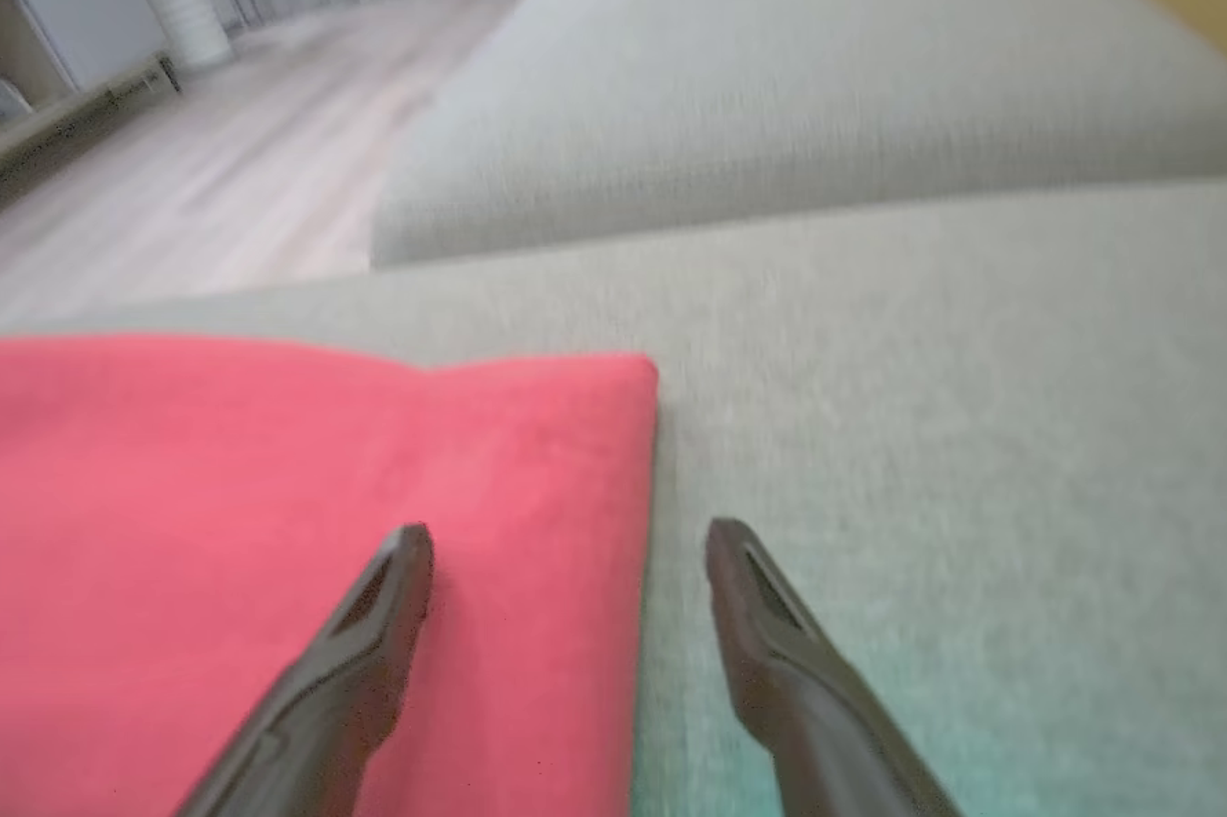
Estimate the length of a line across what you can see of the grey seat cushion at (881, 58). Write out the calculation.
Actual span ≈ 46.4 cm
Edge pixels: (432, 108), (1180, 26)
Span in the image = √((1180 - 432)² + (108 - 26)²) = 752 px
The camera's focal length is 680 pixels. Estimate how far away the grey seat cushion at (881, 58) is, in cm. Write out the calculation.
Depth = focal length · actual span / span in the image = 680 · 46.4 / 752 = 42.0 cm
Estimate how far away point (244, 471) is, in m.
0.13
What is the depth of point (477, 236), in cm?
42.6
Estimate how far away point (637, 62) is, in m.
0.44
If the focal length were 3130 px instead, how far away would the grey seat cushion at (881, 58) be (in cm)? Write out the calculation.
Depth = focal length · actual span / span in the image = 3130 · 46.4 / 752 = 193.1 cm
